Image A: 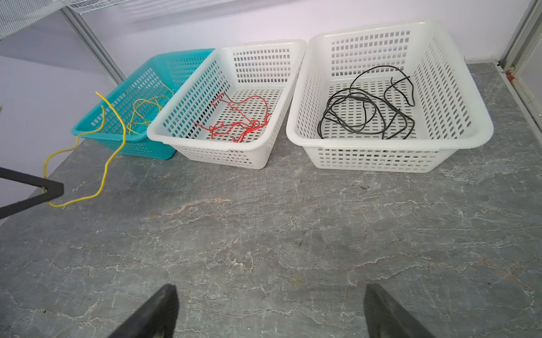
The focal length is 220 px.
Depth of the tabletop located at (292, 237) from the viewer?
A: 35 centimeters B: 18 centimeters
A
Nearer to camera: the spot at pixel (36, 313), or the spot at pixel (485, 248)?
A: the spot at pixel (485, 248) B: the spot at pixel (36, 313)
A
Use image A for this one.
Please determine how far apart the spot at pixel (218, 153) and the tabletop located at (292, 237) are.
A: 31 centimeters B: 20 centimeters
B
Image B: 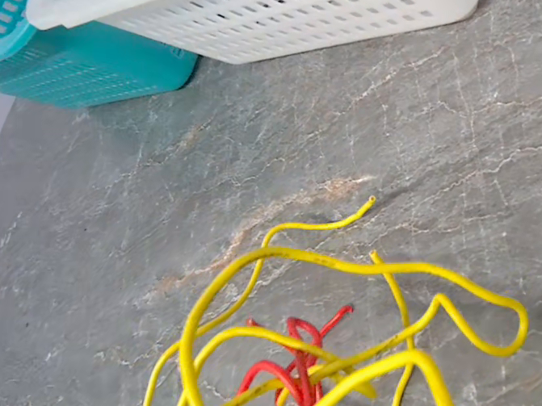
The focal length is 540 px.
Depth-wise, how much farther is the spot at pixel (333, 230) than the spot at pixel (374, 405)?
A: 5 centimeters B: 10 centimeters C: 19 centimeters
A
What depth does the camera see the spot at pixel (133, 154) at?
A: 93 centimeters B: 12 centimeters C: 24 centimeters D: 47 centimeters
D
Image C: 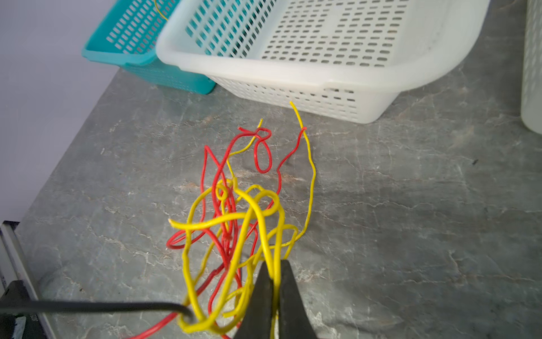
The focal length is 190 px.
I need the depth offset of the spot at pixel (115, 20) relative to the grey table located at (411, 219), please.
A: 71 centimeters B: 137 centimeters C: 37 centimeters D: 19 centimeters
D
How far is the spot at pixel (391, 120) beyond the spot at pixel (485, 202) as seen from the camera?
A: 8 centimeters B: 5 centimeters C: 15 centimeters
B
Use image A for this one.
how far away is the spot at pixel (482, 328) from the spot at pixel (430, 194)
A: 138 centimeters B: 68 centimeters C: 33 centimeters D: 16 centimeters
D
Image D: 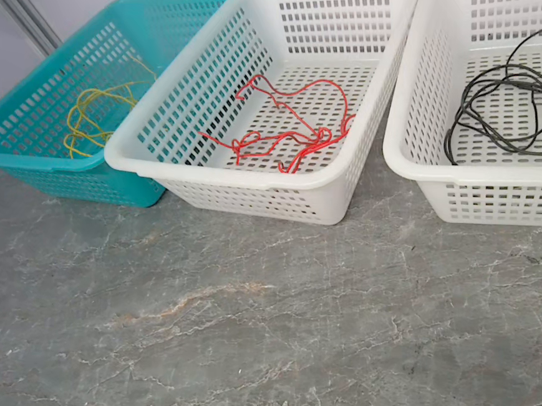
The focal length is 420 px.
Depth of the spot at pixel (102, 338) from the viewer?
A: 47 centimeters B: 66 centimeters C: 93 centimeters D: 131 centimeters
A
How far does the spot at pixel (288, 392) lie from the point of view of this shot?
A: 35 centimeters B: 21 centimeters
A
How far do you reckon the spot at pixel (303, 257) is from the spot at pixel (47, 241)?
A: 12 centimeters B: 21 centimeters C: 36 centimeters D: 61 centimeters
C
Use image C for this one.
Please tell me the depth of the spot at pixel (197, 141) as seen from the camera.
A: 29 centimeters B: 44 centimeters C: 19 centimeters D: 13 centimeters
A
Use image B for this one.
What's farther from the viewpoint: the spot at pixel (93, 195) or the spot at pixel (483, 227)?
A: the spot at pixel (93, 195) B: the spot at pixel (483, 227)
A
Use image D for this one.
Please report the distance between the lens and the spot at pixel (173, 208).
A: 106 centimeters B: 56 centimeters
B
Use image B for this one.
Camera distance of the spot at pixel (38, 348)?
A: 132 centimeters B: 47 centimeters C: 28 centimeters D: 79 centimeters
B
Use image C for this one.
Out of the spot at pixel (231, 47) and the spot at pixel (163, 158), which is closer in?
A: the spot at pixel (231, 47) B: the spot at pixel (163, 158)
A
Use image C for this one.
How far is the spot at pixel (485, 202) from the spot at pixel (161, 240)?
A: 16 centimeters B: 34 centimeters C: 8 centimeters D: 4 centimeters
B
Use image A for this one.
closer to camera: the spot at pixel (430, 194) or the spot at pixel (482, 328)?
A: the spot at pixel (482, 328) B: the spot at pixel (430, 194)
A
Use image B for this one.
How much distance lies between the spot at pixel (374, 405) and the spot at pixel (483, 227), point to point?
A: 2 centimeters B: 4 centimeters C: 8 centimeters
C
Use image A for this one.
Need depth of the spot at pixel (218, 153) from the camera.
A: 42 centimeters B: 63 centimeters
A
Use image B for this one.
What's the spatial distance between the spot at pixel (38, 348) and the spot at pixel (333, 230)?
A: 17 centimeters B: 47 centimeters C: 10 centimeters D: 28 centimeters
D
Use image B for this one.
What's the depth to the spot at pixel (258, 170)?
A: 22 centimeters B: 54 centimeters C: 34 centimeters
C
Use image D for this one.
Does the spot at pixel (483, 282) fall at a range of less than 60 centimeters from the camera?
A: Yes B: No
A
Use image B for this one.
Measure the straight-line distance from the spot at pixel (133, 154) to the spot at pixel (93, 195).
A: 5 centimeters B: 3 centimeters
A
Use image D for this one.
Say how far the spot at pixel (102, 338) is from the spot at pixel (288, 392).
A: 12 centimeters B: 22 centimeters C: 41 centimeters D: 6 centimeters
B
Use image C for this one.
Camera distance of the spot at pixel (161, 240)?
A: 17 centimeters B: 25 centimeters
B
